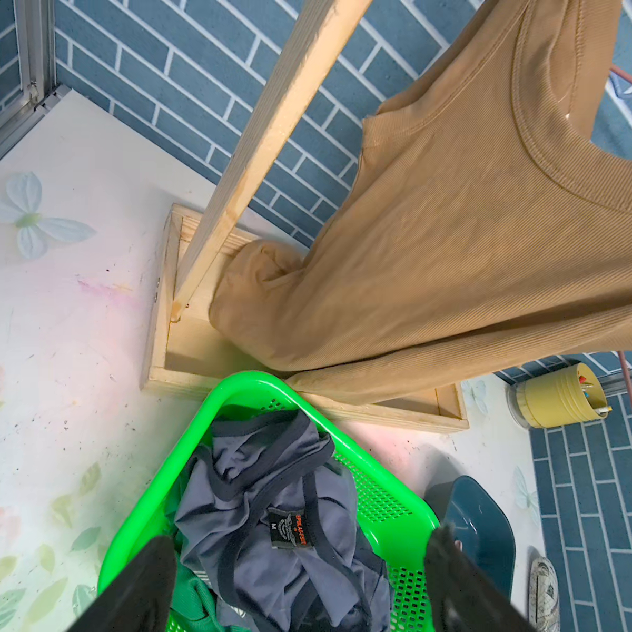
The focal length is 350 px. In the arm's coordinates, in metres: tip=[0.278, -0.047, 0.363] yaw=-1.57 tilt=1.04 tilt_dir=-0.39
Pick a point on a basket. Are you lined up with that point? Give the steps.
Basket: pixel (236, 383)
Where the gripper would land if lowered straight down: (125, 529)
Error right in the picture: about 0.086 m
Error up in the picture: about 0.133 m
Picture right, in the arm's axes = (cos(yaw), sin(yaw)) = (cos(-1.57), sin(-1.57)) = (0.001, -1.000)
Picture up, in the arm's axes = (-sin(yaw), cos(yaw)) = (1.000, 0.001)
Move = error right * picture right + error up * picture up = 0.086 * (0.001, -1.000) + 0.133 * (1.000, 0.001) = (0.133, -0.086) m
Target = tip + move = (0.278, -0.047) + (0.133, -0.086) = (0.411, -0.133) m
Distance to move = sqrt(0.133^2 + (-0.086)^2) = 0.158 m
Lined up (within 0.02 m)? 0.158 >= 0.02, so no
